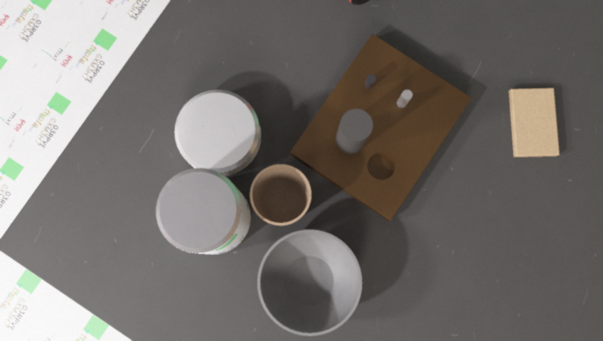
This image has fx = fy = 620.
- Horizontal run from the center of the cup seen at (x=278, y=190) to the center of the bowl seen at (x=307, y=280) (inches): 3.4
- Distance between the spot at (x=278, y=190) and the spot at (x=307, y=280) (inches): 3.8
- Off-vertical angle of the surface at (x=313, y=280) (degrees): 90
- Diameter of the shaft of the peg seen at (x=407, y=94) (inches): 0.4
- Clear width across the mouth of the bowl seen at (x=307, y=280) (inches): 3.7
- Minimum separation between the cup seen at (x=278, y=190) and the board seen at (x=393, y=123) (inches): 0.7
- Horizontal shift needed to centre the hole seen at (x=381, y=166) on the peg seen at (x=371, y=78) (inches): 3.4
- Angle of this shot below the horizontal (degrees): 82
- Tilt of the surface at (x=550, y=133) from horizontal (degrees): 0
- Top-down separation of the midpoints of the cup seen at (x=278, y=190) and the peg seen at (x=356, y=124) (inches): 3.7
